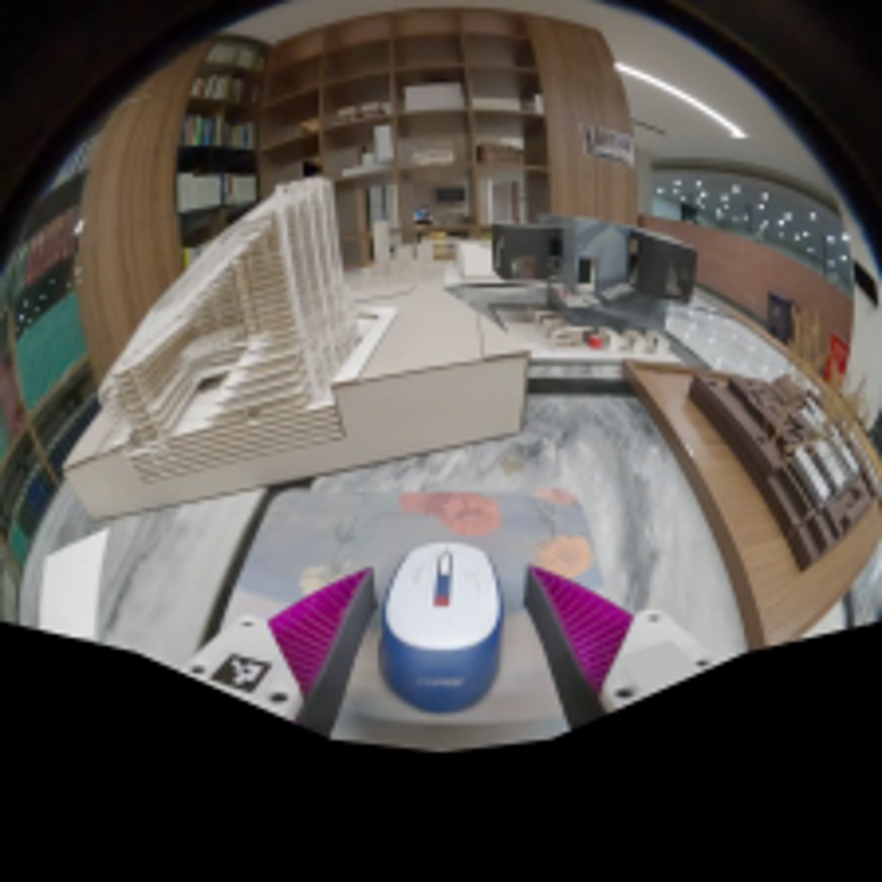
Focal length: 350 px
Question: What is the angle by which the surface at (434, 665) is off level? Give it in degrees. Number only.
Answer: 28

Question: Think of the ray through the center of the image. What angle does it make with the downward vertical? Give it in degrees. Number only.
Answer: 52

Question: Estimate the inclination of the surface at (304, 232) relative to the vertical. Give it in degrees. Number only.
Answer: 2

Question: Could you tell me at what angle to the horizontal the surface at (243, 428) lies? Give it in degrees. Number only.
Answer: 81

